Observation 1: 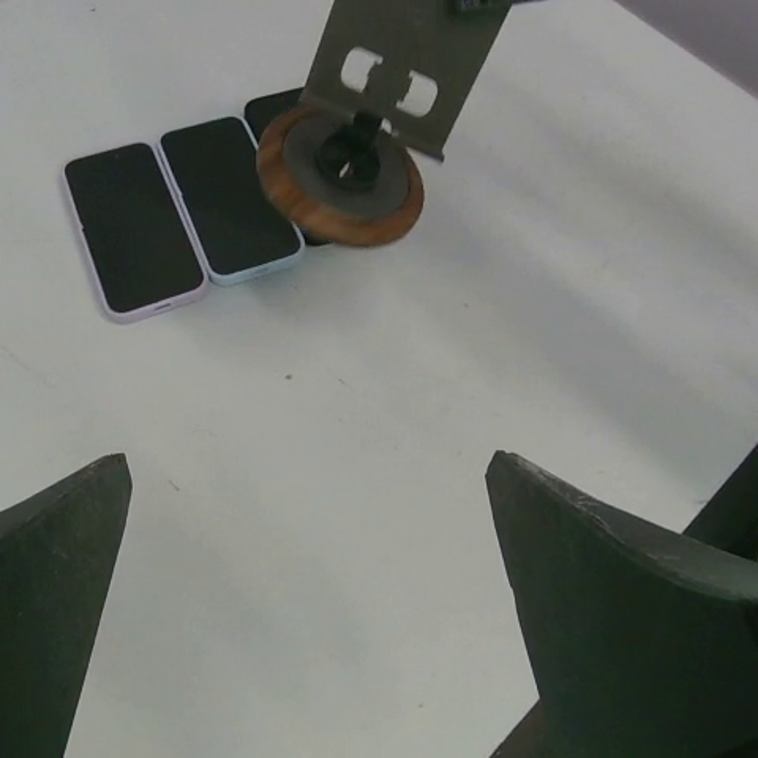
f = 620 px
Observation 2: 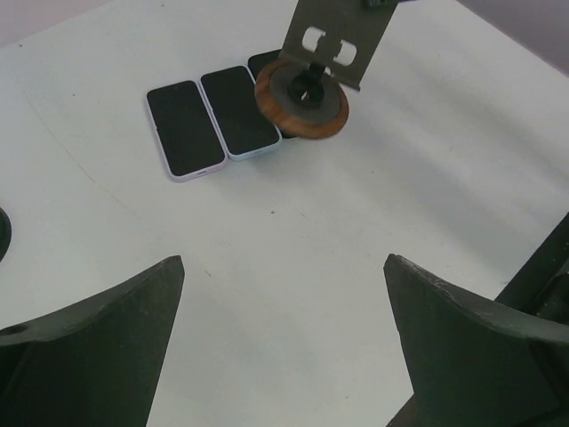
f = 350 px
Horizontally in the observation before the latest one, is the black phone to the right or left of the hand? left
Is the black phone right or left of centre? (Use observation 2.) left
